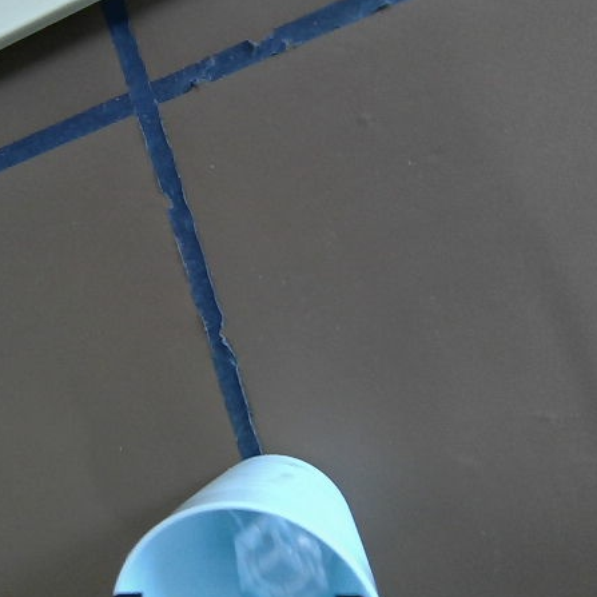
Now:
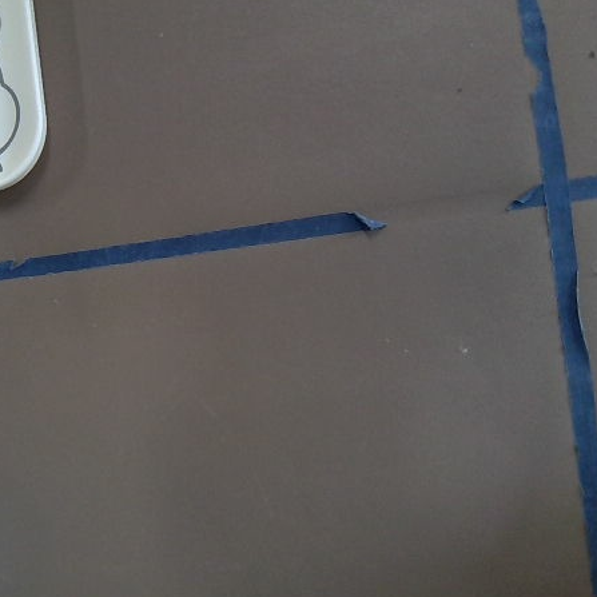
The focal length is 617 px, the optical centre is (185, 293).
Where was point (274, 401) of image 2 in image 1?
out of view
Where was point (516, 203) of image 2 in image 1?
out of view
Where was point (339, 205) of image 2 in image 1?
out of view
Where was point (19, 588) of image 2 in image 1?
[571, 424]
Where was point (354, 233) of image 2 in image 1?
out of view
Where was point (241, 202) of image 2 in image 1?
out of view
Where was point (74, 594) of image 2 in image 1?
out of view
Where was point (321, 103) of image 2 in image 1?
out of view
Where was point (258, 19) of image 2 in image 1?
out of view
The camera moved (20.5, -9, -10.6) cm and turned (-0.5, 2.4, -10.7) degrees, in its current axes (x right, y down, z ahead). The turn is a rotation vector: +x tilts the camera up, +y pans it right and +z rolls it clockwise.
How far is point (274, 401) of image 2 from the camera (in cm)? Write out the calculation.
Same point in image 1: out of view, so can't triangulate
Estimated depth ~ 29.9 cm
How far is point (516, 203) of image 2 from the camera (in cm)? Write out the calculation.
Same point in image 1: out of view, so can't triangulate
Estimated depth ~ 27.3 cm
